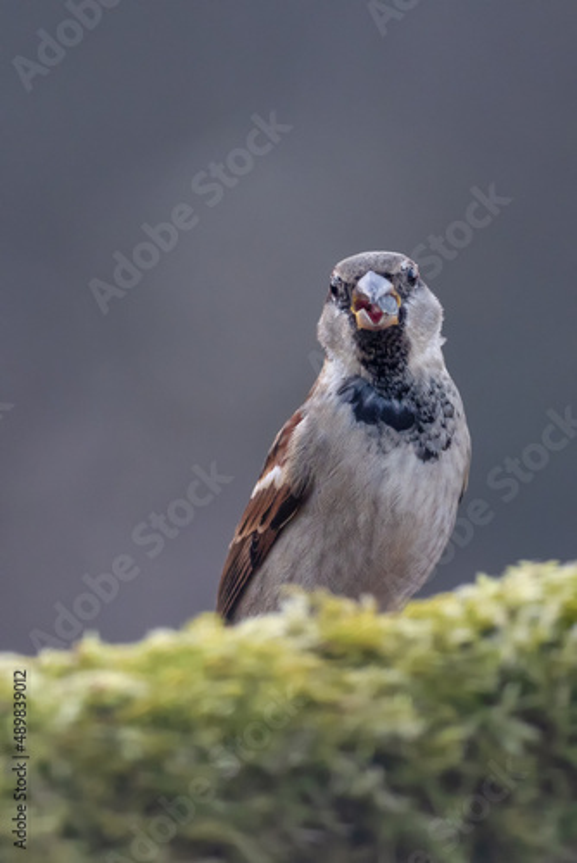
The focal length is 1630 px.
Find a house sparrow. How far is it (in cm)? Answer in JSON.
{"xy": [360, 453], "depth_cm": 41.0}
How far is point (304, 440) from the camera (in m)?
0.423
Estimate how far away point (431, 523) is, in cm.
41.3
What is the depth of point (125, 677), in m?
0.258
